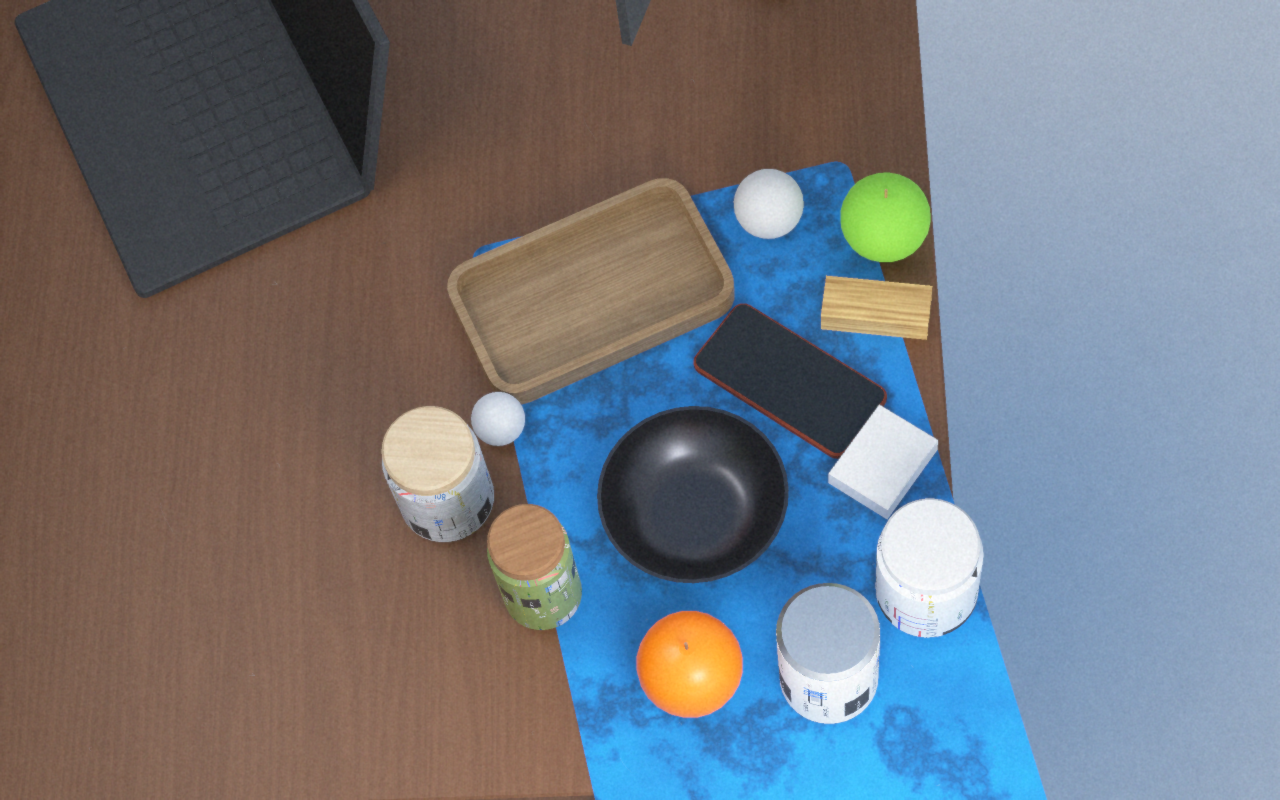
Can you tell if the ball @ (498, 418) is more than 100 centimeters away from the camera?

Yes

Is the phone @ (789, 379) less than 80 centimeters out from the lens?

No

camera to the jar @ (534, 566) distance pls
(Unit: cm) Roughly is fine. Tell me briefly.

In camera coordinates, the jar @ (534, 566) has a depth of 173 centimeters.

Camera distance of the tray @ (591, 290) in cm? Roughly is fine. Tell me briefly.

The tray @ (591, 290) sits 195 centimeters from the camera.

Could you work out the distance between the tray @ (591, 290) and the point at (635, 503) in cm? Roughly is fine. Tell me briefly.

The distance from the tray @ (591, 290) to the point at (635, 503) is 20 centimeters.

